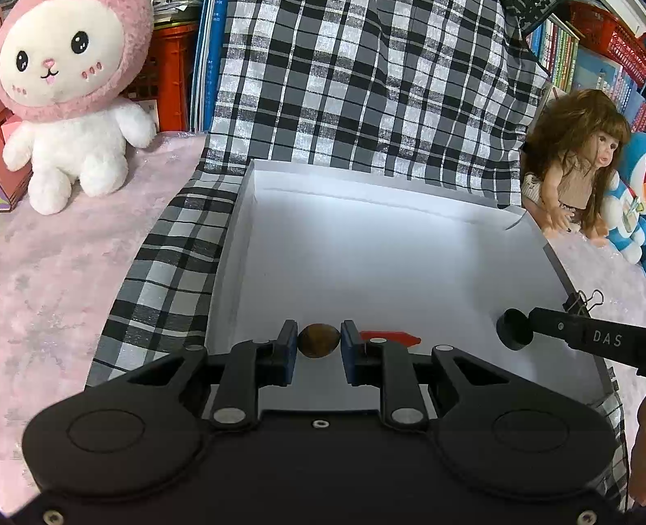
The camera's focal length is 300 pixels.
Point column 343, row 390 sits 160mm from the camera.
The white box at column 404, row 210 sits 277mm from the camera.
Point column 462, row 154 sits 326mm from the camera.
